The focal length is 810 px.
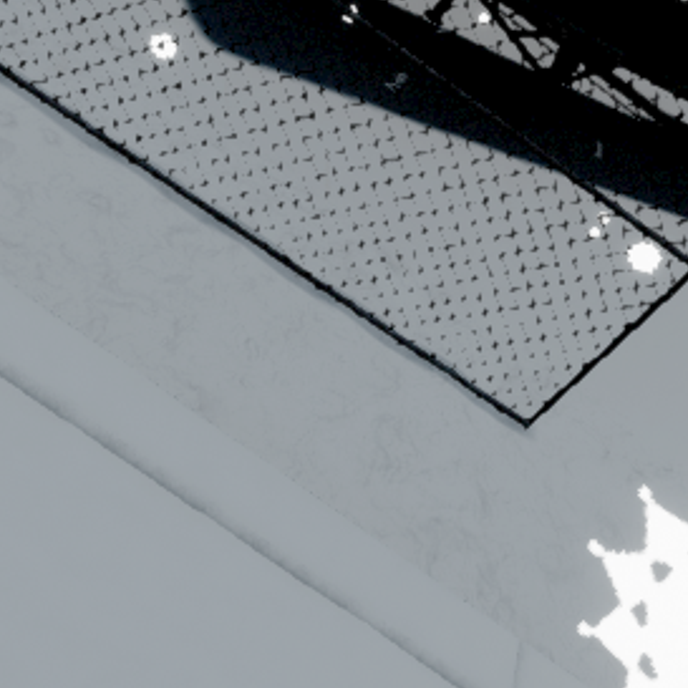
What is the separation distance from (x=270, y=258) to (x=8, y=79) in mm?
1703

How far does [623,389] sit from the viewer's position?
6.09 meters

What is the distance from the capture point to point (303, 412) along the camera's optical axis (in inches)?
155

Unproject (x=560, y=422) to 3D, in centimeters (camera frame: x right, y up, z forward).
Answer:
(136, -46, 506)

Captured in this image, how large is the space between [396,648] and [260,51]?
4.98m

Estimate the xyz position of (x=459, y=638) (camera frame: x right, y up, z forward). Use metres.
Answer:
(0.47, -1.13, 3.32)

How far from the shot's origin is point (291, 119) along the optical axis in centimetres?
603

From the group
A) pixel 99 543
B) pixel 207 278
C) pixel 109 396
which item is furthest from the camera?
pixel 207 278

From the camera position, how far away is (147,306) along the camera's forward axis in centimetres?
382

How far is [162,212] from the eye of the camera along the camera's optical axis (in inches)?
170

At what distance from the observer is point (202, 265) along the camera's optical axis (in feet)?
13.8

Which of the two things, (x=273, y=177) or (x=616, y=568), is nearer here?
(x=616, y=568)

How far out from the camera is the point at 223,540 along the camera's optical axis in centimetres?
306

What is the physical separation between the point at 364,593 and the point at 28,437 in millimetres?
1353

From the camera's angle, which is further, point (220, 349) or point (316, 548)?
point (220, 349)

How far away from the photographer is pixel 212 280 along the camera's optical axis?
4165 millimetres

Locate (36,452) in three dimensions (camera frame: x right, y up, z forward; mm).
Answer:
(-1036, -344, 2891)

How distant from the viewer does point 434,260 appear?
5.81m

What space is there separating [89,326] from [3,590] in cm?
128

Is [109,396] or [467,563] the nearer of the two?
[109,396]

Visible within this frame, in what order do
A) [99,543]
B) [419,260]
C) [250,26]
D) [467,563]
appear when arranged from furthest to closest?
[250,26] > [419,260] > [467,563] > [99,543]

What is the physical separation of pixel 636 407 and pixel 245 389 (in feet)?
11.3

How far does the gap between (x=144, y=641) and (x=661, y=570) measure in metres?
3.12
